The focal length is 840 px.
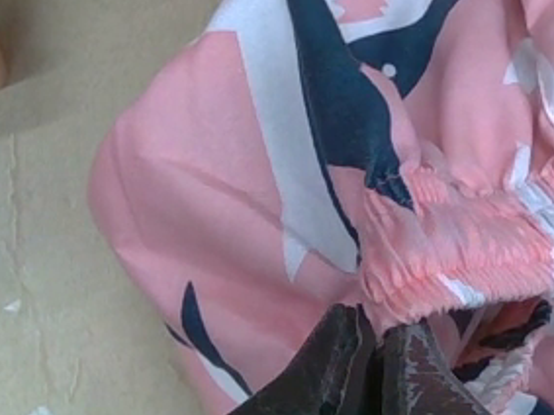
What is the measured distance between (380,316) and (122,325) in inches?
6.63

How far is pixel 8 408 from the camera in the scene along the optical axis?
28.0 cm

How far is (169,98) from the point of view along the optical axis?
0.182 metres

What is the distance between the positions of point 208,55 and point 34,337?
137 mm

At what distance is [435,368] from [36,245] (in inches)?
7.89

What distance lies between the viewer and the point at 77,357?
0.931 ft

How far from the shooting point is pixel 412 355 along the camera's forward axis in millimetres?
112

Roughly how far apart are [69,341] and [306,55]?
0.507 feet

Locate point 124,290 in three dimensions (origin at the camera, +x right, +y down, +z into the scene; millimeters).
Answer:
(-48, 27, 287)

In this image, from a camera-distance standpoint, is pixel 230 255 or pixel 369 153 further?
pixel 230 255

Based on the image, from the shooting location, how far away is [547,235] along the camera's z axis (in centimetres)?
14.4

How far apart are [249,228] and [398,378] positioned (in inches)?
3.08

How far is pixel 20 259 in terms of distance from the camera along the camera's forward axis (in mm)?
282

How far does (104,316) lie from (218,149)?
12.5 centimetres

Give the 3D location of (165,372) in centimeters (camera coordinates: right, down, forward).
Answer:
(-3.5, 5.4, 28.9)

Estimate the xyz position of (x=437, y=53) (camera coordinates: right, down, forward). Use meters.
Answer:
(0.034, -0.033, 0.176)

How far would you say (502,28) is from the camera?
174mm

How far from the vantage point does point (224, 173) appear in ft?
0.582

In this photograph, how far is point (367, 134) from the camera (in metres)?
0.150
